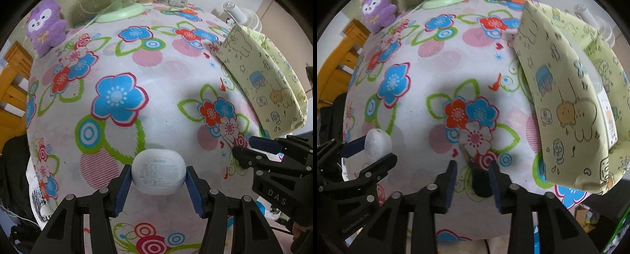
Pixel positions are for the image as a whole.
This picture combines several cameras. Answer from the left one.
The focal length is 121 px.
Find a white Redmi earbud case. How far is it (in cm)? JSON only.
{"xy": [158, 172], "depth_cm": 10.4}
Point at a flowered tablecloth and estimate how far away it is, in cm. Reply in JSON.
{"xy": [167, 82], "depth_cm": 17.2}
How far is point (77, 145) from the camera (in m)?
0.147
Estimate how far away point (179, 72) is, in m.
0.177
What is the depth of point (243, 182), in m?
0.151
